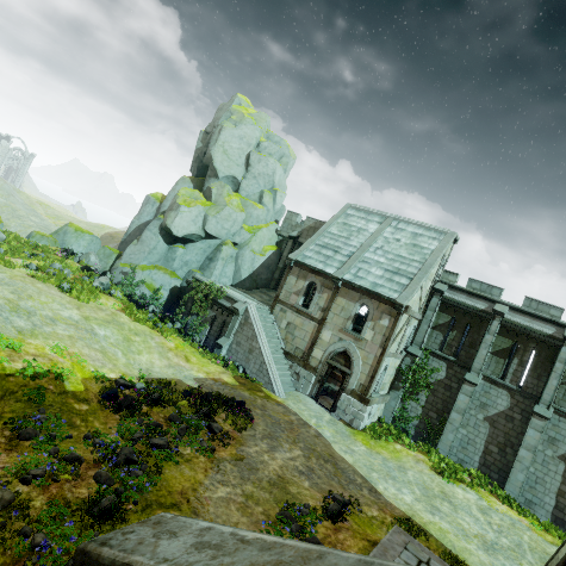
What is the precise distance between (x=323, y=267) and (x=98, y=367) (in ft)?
46.8

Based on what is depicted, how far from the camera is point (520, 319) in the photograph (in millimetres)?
22693

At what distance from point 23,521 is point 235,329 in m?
16.6

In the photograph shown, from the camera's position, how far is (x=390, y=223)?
27.0m

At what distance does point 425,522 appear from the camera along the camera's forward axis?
15337 millimetres

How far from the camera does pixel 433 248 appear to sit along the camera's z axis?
2442 centimetres

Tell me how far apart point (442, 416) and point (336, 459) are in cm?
984

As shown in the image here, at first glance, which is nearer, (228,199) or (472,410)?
(472,410)

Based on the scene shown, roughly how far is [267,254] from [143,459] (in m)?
21.3

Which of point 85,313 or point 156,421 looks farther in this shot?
point 85,313

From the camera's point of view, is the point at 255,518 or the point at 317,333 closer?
the point at 255,518

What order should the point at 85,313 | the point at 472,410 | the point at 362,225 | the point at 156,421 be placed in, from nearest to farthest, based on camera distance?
the point at 156,421 → the point at 85,313 → the point at 472,410 → the point at 362,225

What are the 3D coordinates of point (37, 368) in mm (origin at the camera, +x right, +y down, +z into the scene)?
(-7736, 2644, 12587)

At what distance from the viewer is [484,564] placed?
14165mm

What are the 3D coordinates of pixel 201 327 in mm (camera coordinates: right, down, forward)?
(-5432, 2860, 26342)

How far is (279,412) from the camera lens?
19.9m

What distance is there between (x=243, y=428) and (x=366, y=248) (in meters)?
14.4

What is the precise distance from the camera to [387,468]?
61.6 ft

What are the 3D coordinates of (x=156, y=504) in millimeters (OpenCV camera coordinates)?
(-3180, 5561, 10305)

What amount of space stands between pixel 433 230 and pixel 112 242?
56058 mm

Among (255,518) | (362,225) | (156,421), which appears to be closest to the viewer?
(255,518)

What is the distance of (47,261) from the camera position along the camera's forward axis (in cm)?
2291

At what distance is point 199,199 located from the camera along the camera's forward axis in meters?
30.4
